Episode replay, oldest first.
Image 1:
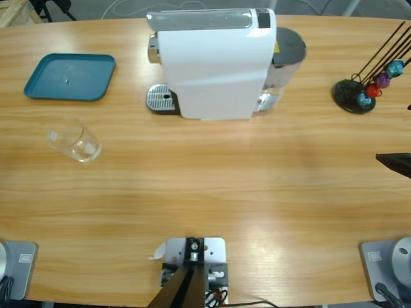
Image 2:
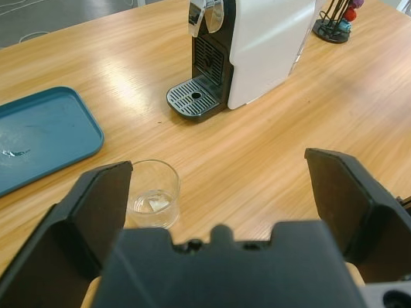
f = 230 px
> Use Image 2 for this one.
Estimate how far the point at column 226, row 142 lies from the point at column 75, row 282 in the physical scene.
approximately 356 millimeters
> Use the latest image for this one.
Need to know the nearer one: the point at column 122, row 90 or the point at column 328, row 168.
the point at column 328, row 168
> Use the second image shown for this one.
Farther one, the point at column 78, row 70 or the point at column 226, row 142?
the point at column 78, row 70
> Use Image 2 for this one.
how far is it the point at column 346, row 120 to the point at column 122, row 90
approximately 458 millimeters
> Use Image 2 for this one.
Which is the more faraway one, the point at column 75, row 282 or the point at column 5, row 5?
the point at column 5, row 5
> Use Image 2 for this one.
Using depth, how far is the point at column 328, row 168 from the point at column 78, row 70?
approximately 530 millimeters
